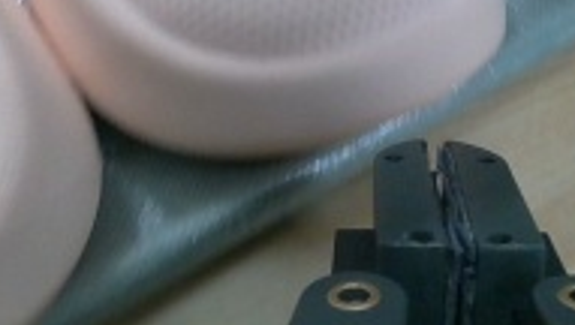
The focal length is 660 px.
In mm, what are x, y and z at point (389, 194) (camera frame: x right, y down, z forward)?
(15, 4, 92)

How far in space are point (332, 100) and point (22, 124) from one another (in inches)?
1.84

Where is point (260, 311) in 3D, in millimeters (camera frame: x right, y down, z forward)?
(-5, 27, 118)

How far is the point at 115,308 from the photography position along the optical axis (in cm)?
11.5

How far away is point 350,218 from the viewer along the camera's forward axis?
12.8 centimetres

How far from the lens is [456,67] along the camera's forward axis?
12.1 cm

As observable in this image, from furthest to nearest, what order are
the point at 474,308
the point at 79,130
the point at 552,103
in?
the point at 552,103, the point at 79,130, the point at 474,308

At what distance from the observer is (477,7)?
4.82 inches

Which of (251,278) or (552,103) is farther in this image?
(552,103)

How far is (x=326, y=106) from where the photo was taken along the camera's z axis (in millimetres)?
111

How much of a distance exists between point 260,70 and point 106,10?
2.6 centimetres

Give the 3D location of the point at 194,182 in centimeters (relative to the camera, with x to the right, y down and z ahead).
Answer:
(-1.6, 0.4, 12.2)

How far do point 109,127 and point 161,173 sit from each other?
0.013 m

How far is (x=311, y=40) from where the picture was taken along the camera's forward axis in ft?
0.364

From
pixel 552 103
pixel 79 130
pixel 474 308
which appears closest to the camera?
pixel 474 308

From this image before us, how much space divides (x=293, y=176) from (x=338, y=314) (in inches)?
2.16

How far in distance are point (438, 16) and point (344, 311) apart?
67 mm

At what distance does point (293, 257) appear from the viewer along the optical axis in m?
0.123

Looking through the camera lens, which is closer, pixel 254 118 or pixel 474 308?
pixel 474 308

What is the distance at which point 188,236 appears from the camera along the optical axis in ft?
0.387

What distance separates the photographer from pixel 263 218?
0.123 metres

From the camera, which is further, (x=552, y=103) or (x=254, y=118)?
(x=552, y=103)
